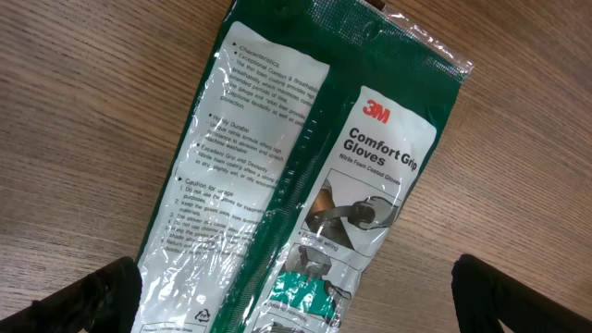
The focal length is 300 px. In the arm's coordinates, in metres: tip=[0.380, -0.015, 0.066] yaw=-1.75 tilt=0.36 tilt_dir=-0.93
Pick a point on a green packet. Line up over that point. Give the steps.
Green packet: pixel (331, 81)
Spot straight below the gripper: (263, 207)
Offset right in the image ≈ 0.035 m
Offset up in the image ≈ 0.065 m
Image right, in the arm's axes = (cos(yaw), sin(yaw)) = (cos(-1.75), sin(-1.75)) = (-0.178, -0.984)
Image up, in the arm's axes = (-sin(yaw), cos(yaw)) = (0.984, -0.178)
Move = offset right * image right + offset up * image up = 0.035 * (-0.178, -0.984) + 0.065 * (0.984, -0.178) = (0.058, -0.046) m
Goal = tip + move = (0.380, -0.015) + (0.058, -0.046) = (0.438, -0.061) m
Distance to move = sqrt(0.058^2 + (-0.046)^2) = 0.074 m
Already lined up (within 0.02 m)? 0.074 >= 0.02, so no
